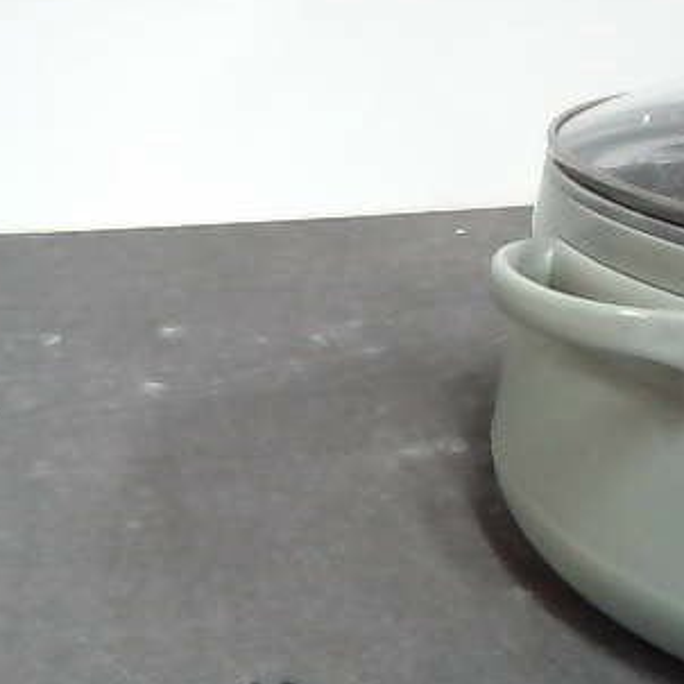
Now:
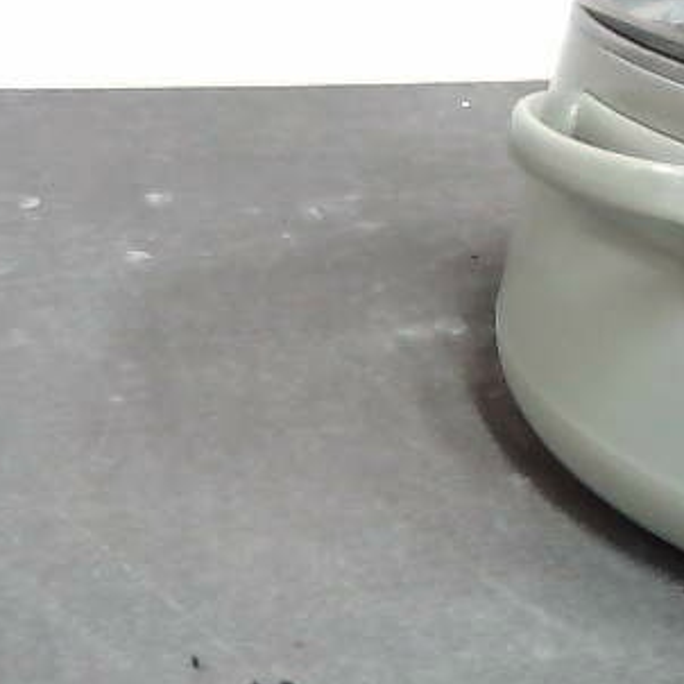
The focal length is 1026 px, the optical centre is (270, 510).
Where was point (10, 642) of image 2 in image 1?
out of view
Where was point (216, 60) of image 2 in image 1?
[224, 199]
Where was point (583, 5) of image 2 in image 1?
[554, 159]
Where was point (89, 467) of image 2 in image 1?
[108, 593]
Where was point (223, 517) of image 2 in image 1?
[236, 638]
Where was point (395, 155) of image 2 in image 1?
[395, 282]
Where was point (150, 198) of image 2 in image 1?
[165, 331]
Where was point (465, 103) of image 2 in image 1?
[461, 230]
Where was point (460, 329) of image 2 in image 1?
[461, 447]
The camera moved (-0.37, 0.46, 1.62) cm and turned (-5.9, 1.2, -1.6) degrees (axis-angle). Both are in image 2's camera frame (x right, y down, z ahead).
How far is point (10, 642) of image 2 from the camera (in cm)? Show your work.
Match in image 1: out of view, so can't triangulate
Estimated depth: about 27.9 cm
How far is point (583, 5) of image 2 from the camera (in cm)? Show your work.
Match in image 1: (554, 159)
Lens distortion: small
With the camera's turn undone = (554, 159) rotated by (5.9, -1.2, 1.6) degrees = (554, 47)
Shift in y = 47 - 5 = 42 px
Pixels from centre = 47 - 510 = -463 px
Depth = (focal length * move down - pixels from centre * move ahead) / shift = (1026 * 0.46 - (-463) * 1.62) / 42 = (471.96 - (-750.06)) / 42 = 1222.02 / 42 = 29.1 cm
